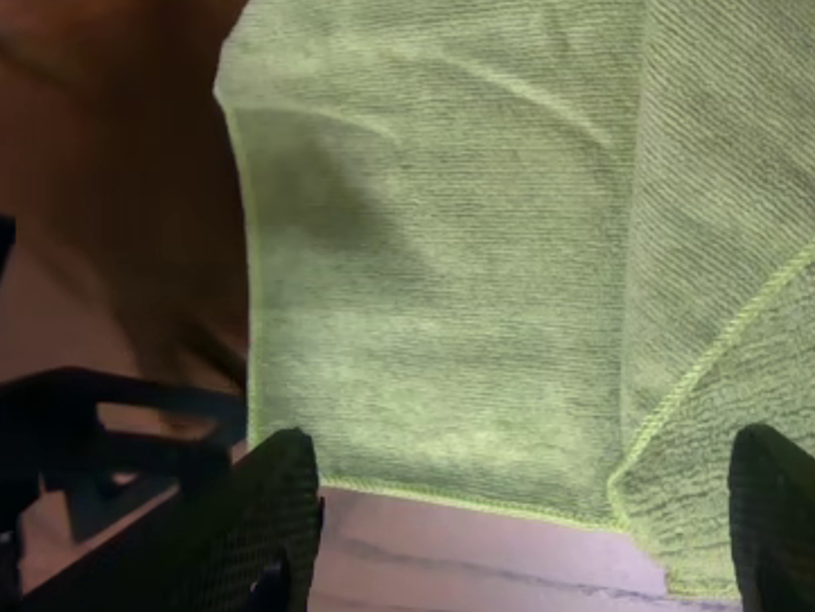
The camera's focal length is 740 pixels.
- In the hand cam, gripper up or down to aim squarely at the green cloth located at (619, 28)?
= up
- Do I correct left or right to get aligned with the green cloth located at (619, 28)?
= right
- How far forward must the end effector still travel before its fingertips come level with the green cloth located at (619, 28) (m)? Leave out the unit.
= 0.152
